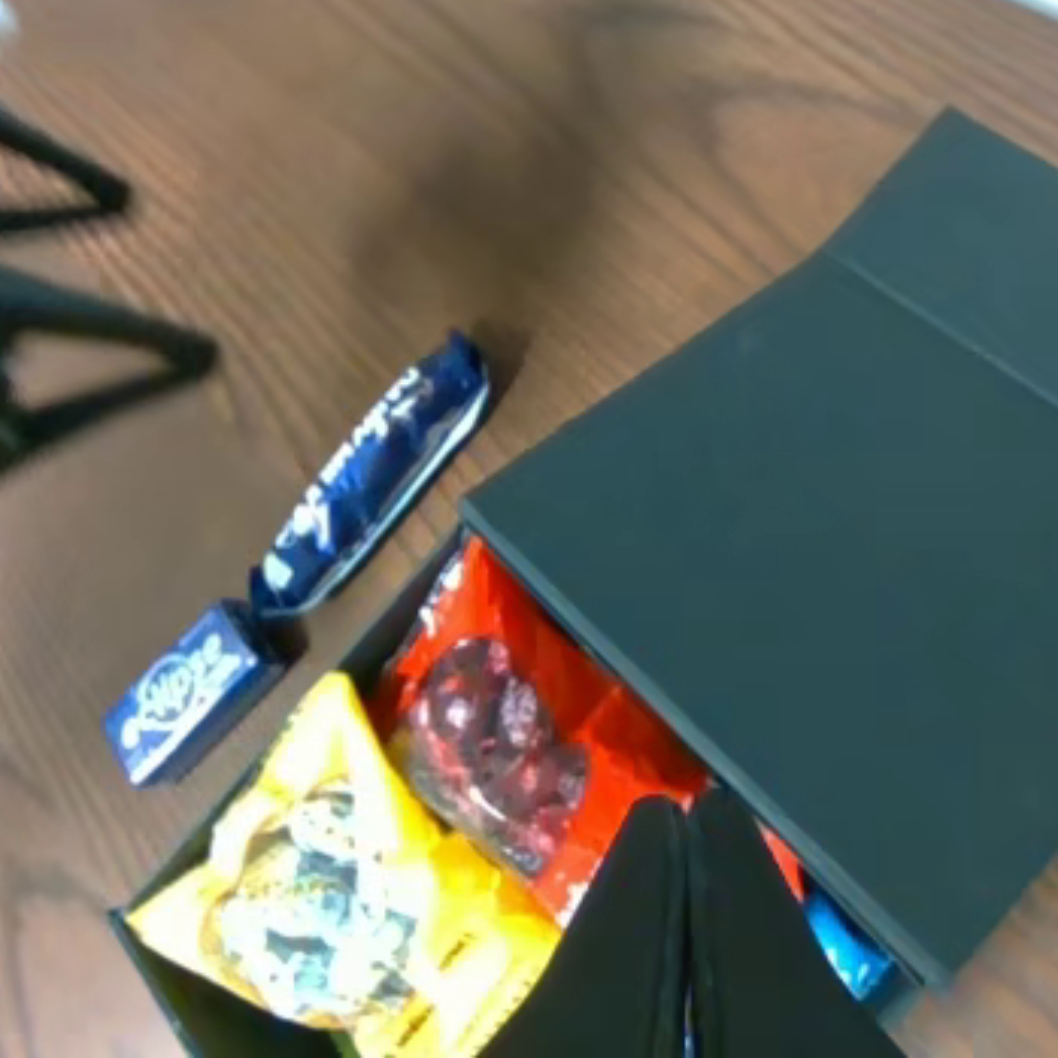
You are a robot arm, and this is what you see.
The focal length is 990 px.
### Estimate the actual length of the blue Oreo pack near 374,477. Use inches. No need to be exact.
6 in

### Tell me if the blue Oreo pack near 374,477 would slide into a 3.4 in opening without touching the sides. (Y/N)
Y

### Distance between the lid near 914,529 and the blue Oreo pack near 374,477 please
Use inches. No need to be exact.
9 in

